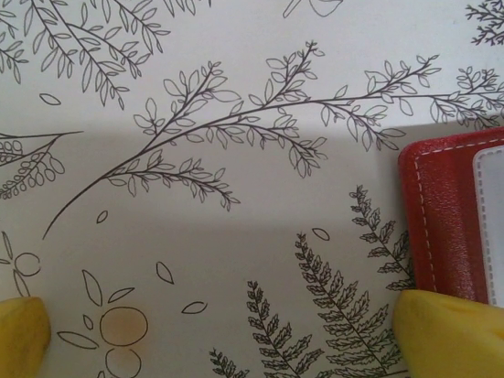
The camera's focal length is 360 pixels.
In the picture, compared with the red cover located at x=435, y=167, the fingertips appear lower.
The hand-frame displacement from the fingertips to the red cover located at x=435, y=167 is 5.3 cm right, 3.6 cm up and 1.0 cm forward.
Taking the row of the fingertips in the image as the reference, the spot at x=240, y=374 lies below it.
